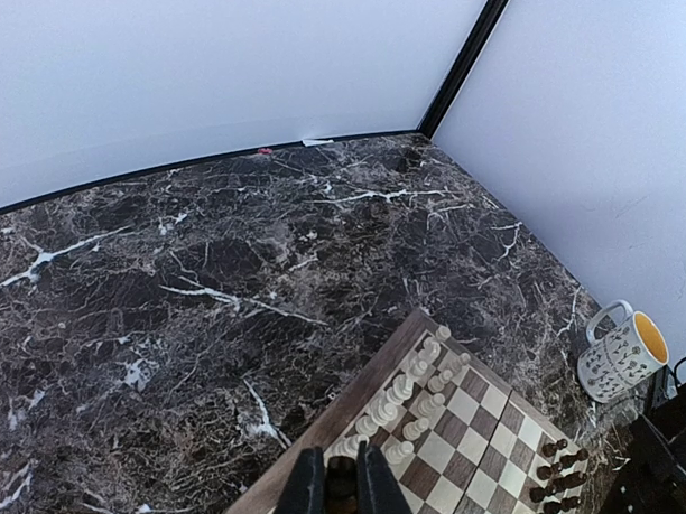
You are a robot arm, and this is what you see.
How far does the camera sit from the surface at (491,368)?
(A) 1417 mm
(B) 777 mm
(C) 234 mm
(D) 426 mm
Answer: D
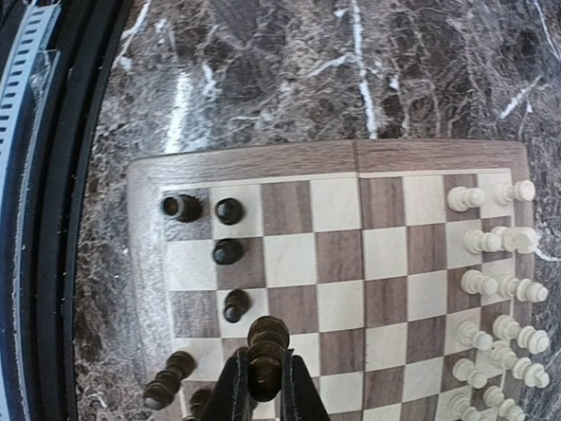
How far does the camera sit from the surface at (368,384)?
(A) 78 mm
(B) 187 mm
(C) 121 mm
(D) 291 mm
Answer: B
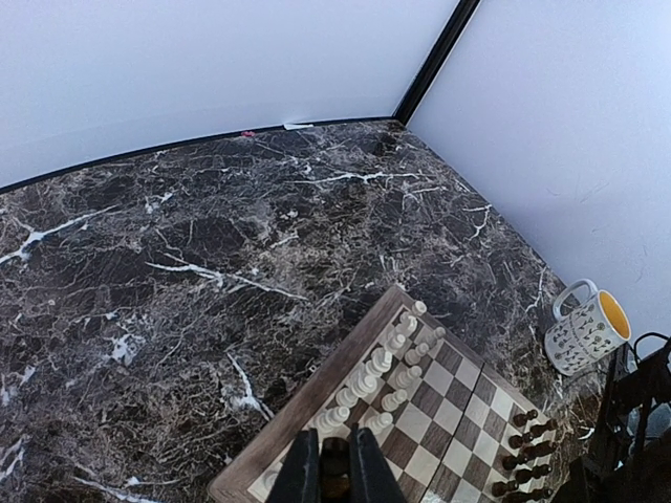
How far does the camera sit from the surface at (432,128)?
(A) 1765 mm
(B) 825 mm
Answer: B
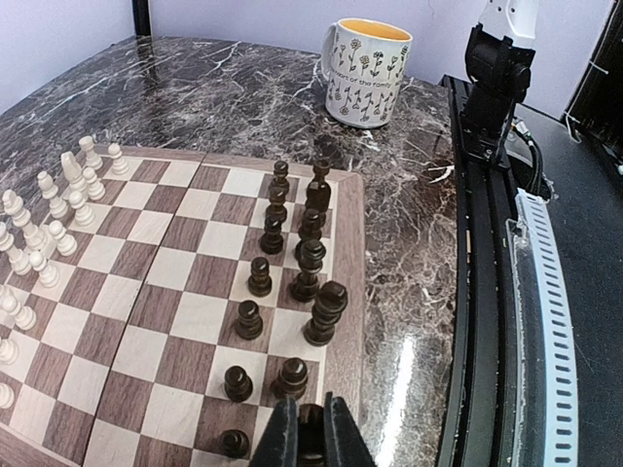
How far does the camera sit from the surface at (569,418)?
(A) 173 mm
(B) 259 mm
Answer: A
